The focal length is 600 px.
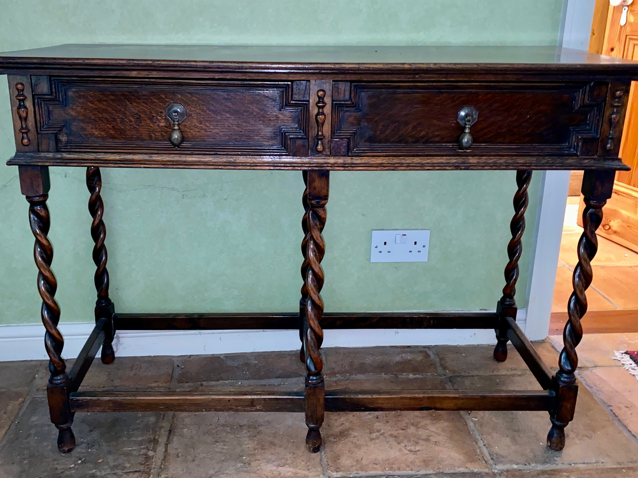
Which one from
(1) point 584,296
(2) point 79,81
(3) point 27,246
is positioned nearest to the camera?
(2) point 79,81

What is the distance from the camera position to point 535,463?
1449 millimetres

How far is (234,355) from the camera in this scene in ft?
6.22

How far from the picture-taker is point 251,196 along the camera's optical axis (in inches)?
69.7

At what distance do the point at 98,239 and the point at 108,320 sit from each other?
9.7 inches

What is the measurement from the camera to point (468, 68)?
1.16 metres

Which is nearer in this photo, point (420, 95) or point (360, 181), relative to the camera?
point (420, 95)

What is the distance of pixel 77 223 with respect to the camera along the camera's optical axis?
1.77 meters

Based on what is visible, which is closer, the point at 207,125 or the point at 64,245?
the point at 207,125

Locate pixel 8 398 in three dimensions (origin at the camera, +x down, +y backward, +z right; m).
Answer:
(0.44, -1.68, -0.86)

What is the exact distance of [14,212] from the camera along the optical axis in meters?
1.74

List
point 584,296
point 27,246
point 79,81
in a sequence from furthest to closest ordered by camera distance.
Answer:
point 27,246, point 584,296, point 79,81

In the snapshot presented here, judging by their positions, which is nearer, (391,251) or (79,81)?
(79,81)

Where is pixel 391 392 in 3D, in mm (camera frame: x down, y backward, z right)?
(366, -1438, 172)

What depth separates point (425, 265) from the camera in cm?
189

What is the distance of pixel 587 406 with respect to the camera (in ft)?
5.48

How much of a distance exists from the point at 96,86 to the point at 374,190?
2.85ft

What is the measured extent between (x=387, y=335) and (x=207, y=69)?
3.62ft

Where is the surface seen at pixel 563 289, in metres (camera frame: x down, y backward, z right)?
(0.20, -2.45, 0.99)

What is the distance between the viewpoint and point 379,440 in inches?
59.9

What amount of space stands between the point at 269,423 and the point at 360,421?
0.79 ft

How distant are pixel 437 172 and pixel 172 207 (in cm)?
79

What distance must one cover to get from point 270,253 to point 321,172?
62cm
